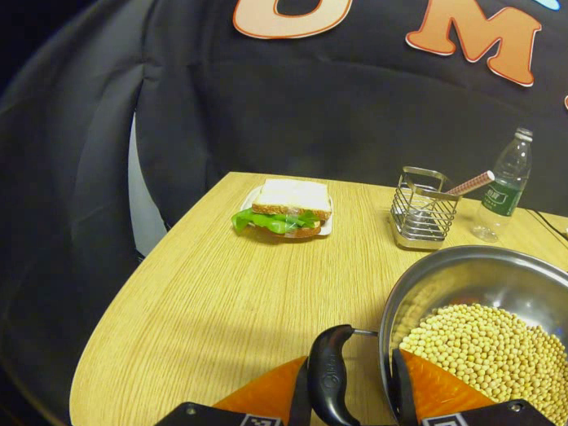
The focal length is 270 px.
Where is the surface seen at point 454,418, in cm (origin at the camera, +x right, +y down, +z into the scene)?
(5.2, 8.2, 4.8)

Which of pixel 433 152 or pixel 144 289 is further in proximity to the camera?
pixel 433 152

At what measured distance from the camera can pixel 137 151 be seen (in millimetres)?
710

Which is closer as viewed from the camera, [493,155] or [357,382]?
[357,382]

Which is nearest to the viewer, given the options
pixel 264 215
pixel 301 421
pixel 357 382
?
pixel 301 421

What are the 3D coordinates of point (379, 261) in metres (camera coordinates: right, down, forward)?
(0.124, 0.073, 0.319)

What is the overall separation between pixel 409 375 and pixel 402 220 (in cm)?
29.9

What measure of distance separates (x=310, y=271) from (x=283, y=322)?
8.9 centimetres

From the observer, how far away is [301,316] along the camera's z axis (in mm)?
241

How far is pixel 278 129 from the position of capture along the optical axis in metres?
0.63

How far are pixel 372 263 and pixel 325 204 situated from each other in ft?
0.38

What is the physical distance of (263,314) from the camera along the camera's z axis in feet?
0.80

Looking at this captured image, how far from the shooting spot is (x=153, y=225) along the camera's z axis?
84.7cm

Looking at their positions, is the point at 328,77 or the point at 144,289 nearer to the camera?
the point at 144,289

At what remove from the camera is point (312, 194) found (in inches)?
15.45

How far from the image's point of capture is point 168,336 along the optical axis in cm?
21.1

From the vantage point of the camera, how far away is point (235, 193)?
1.668 feet

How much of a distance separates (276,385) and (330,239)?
0.920 feet

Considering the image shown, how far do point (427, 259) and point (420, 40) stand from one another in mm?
595

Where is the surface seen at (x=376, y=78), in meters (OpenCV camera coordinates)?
(0.190, -0.365, 0.510)

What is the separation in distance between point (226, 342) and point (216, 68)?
2.223 ft

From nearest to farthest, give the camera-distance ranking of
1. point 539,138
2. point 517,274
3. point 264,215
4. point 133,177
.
point 517,274
point 264,215
point 539,138
point 133,177

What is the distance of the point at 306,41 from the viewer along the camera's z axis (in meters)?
0.50
